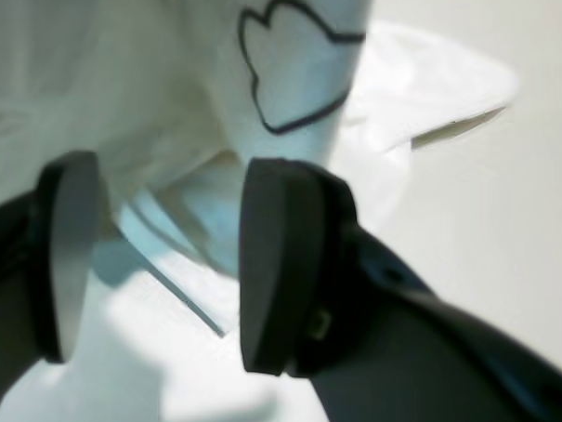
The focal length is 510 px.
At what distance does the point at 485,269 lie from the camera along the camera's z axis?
31.8 cm

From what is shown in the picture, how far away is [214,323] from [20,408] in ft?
0.382

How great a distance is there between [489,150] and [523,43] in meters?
0.098

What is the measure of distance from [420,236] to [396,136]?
0.070 meters

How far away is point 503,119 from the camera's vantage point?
0.369m

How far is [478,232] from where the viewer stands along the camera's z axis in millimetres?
328

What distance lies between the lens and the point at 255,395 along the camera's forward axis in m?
0.271

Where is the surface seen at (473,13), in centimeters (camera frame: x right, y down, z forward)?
(13.4, -14.3, 40.9)

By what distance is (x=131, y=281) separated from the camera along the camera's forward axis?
0.939ft

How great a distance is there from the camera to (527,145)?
361 mm

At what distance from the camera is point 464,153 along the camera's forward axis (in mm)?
352

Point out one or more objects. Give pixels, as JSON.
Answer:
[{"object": "t-shirt", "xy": [123, 54]}]

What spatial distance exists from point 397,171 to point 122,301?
0.617ft

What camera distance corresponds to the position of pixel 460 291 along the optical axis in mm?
309

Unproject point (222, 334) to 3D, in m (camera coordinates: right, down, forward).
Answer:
(-0.033, 0.068, 0.279)
